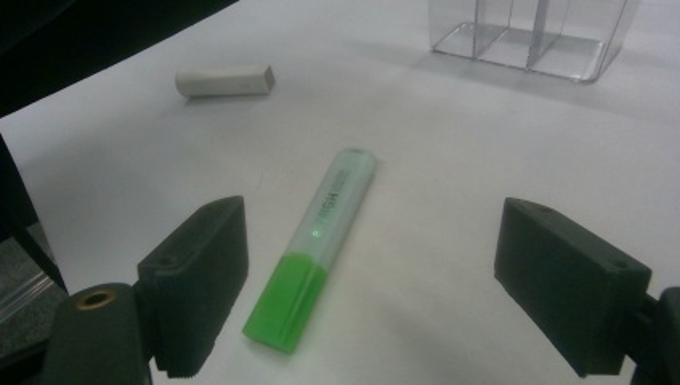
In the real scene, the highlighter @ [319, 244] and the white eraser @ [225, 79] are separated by 20 centimeters, point to point.
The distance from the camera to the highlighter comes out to 17 centimeters.
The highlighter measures 2 centimeters across.
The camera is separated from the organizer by 23 centimeters.
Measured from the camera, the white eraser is 30 centimeters away.
